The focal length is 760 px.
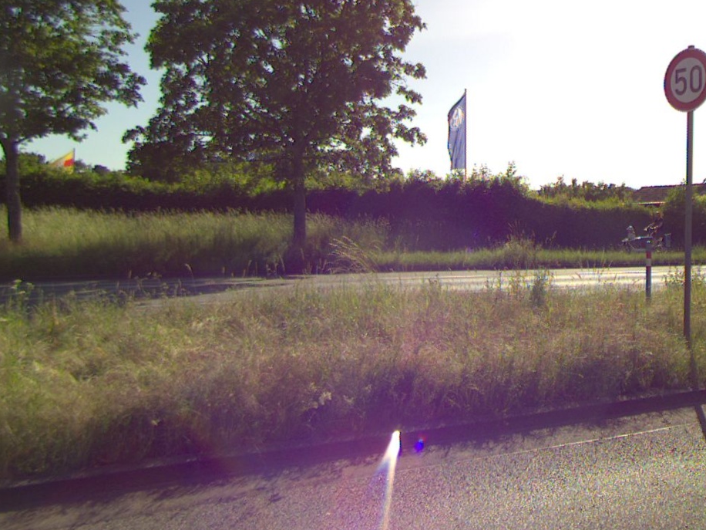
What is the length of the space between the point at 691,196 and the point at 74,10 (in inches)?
1096

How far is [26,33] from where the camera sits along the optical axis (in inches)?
890

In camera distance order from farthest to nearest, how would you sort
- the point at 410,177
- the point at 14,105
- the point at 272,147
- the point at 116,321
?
the point at 410,177, the point at 272,147, the point at 14,105, the point at 116,321

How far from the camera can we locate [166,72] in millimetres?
27647

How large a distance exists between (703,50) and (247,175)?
2750 cm

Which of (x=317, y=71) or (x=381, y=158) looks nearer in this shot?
(x=317, y=71)

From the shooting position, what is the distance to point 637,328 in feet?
21.8

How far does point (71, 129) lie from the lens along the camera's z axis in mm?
26490

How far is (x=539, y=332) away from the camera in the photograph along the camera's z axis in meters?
6.26

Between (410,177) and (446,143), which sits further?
(446,143)

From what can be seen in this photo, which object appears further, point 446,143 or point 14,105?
point 446,143

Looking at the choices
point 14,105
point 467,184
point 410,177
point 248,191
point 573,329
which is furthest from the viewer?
point 248,191

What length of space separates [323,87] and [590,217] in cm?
1402

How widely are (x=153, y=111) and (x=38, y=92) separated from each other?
3906 millimetres

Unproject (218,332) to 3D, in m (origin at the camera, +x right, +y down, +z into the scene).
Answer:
(-1.19, 0.58, 7.33)

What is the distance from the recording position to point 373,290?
8206mm

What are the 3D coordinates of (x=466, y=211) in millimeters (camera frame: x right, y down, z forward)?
(4922, -2192, 32401)

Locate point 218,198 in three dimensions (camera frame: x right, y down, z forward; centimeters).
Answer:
(-667, -330, 4027)

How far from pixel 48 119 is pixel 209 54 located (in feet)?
21.4

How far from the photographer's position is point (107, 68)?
23801mm

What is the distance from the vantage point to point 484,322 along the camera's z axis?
723cm

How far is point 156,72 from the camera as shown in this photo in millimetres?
27578

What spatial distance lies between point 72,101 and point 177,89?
3148 mm
